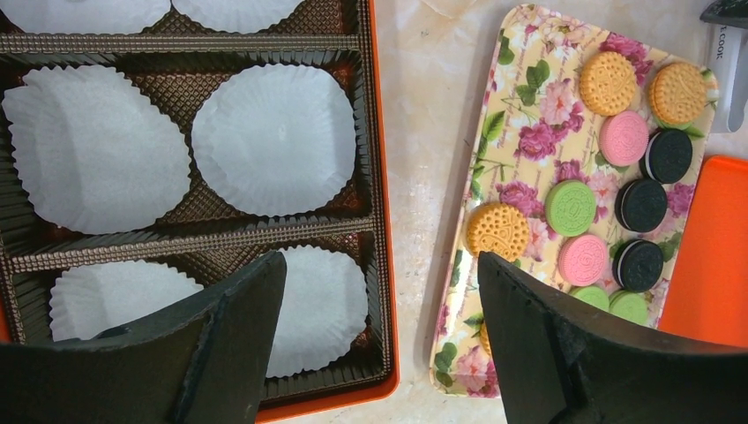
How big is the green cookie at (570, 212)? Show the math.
Real size ~ 4.5 cm
Endpoints: (570, 180), (570, 236)
Size in pixels = 236 - 180 = 56 px
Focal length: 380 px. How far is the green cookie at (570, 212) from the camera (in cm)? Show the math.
Depth = focal length * real size / size in pixels = 380 * 4.5 / 56 = 30.5 cm
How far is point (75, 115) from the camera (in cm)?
21.7
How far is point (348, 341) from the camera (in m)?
0.264
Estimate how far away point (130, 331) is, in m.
0.075
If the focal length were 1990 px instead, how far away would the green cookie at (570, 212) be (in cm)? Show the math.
Depth = focal length * real size / size in pixels = 1990 * 4.5 / 56 = 159.9 cm
